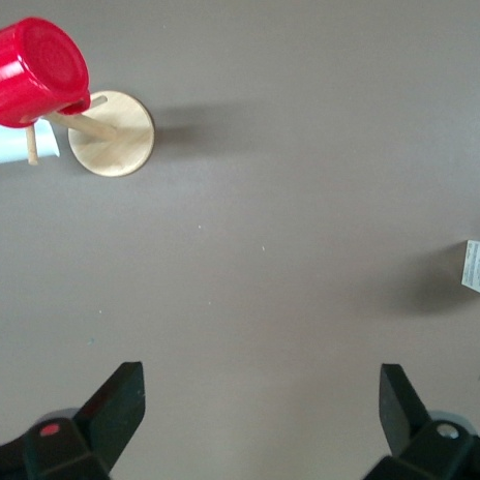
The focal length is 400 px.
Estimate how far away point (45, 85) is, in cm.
30.7
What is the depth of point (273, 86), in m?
0.59
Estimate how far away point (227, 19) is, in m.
0.58
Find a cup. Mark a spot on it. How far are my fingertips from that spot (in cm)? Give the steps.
Where the fingertips would meet: pixel (261, 387), depth ~ 16.4 cm
Cup: pixel (20, 73), depth ~ 29.9 cm
Ahead = object depth - fingertip depth = 29.9 - 16.4 = 13.5 cm
Right of the fingertips ~ -19.0 cm
Down from the fingertips ~ -18.4 cm
Distance = sqrt(ahead**2 + right**2 + down**2) = sqrt(13.5**2 + (-19.0)**2 + (-18.4)**2) = 29.7 cm
